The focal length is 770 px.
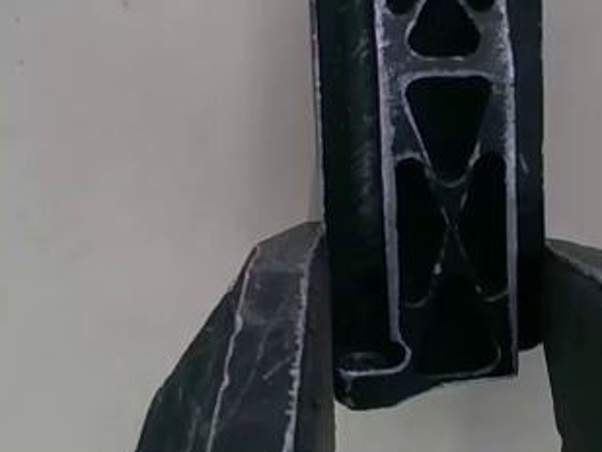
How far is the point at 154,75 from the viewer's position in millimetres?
102

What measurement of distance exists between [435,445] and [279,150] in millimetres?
42

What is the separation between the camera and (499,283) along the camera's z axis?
0.292 ft

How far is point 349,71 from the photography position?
0.09m

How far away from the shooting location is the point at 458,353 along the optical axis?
0.09 metres

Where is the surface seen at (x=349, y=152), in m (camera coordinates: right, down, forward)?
(0.006, -0.008, 0.089)

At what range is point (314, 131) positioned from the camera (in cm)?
9.8

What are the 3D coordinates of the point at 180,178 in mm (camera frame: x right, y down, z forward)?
(-16, -6, 104)

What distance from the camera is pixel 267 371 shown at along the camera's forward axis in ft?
0.22

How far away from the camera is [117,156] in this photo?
0.347 ft

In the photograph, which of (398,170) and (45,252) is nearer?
(398,170)

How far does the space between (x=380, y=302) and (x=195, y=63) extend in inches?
1.53

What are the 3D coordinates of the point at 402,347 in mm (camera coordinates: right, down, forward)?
(12, 14, 90)

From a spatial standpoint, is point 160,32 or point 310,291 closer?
point 310,291

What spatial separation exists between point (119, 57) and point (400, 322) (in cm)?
5.0

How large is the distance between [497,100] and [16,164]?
0.07 m

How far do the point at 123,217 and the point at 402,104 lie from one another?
4.3 cm

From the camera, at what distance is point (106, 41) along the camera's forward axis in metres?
0.10

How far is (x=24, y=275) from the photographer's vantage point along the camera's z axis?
11.2cm

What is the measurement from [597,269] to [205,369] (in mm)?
41
